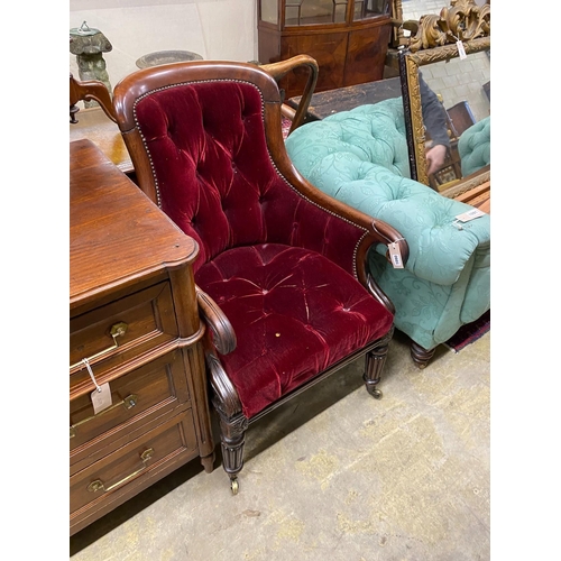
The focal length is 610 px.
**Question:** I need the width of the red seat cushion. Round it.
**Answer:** ~0.5 m

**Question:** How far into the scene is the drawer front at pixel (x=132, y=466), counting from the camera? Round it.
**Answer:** ~1.6 m

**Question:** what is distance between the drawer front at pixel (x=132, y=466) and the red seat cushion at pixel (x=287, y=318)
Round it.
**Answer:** ~0.6 m

